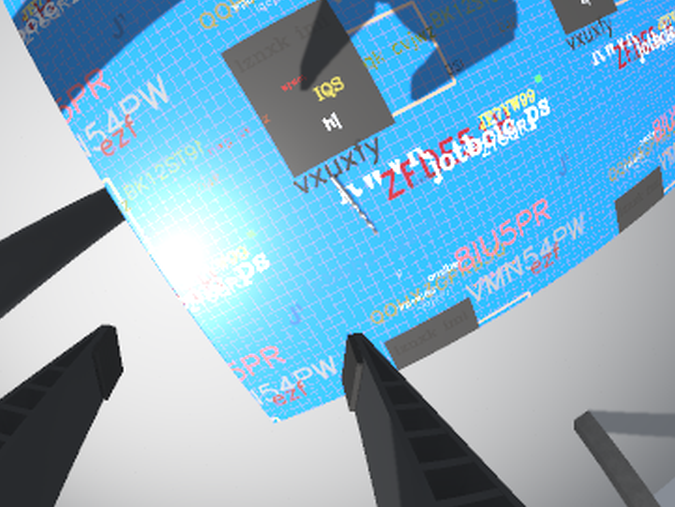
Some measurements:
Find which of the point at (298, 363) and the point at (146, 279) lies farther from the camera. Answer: point at (146, 279)
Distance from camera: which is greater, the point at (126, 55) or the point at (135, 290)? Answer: point at (135, 290)
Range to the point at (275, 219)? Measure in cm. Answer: 29.2
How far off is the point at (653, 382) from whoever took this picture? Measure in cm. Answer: 186.4
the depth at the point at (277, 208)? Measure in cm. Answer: 28.9
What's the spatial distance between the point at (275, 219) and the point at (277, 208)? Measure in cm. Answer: 0.9
